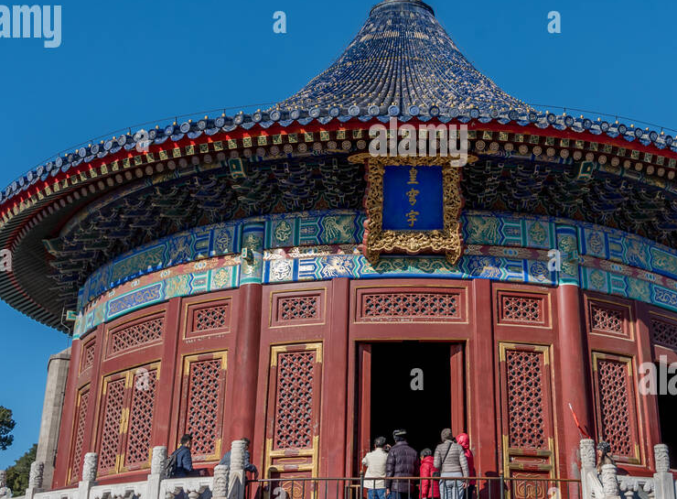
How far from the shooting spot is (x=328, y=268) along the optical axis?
14.4 meters

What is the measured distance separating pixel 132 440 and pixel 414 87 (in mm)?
7457

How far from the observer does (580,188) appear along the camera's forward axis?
14550 mm

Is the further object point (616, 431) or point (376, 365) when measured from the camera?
point (376, 365)

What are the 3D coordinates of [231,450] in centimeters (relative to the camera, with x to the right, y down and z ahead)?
(-119, 223, 1242)

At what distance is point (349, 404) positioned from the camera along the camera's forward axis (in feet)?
44.6

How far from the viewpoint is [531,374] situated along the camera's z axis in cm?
1396

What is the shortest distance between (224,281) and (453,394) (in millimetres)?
3447

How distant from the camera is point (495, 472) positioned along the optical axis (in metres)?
13.3

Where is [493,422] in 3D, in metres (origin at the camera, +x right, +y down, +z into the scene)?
(1.92, 2.14, 13.52)

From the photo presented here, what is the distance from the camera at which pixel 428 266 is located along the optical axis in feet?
46.8

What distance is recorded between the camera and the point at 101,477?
15332 mm

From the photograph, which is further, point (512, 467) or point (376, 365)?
point (376, 365)

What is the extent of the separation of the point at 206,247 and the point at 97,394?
2.70 metres

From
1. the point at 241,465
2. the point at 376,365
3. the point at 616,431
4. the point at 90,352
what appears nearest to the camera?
the point at 241,465

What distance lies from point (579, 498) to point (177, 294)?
6031mm

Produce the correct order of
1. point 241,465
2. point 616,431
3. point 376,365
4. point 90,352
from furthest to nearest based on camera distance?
1. point 376,365
2. point 90,352
3. point 616,431
4. point 241,465

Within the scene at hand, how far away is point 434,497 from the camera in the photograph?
12384 mm

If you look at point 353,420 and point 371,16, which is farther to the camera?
point 371,16

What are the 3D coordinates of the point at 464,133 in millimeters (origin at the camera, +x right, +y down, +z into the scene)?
(1557, -1439, 13368)

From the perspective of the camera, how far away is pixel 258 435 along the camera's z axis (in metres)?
13.8

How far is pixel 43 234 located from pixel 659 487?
1036cm

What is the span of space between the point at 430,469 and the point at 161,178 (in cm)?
542
